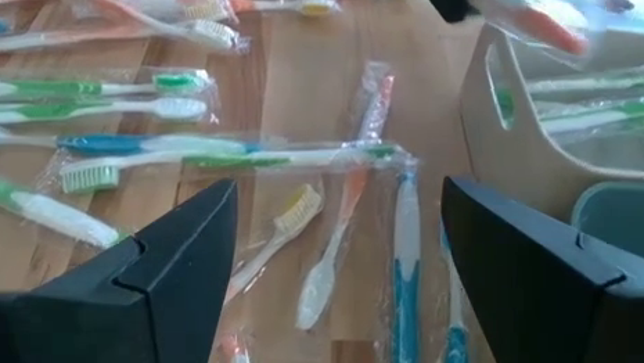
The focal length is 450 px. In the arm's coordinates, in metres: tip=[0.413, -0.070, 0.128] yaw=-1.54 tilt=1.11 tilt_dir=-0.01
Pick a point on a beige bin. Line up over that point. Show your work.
Beige bin: at (522, 165)
Where the gripper would land: (304, 352)
Error right in the picture ≈ 0.103 m
Error up in the picture ≈ 0.072 m
Picture right, in the arm's axes = (cos(yaw), sin(yaw)) = (cos(-1.54), sin(-1.54)) = (0.031, -1.000)
Picture up, in the arm's axes = (-sin(yaw), cos(yaw)) = (1.000, 0.031)
Move = error right × picture right + error up × picture up = 0.103 × (0.031, -1.000) + 0.072 × (1.000, 0.031) = (0.075, -0.101) m
Goal = tip + move = (0.413, -0.070) + (0.075, -0.101) = (0.488, -0.171) m
Length of the move = √(0.075² + (-0.101)²) = 0.126 m
Lined up to begin with (within 0.02 m)? 0.126 ≥ 0.02, so no
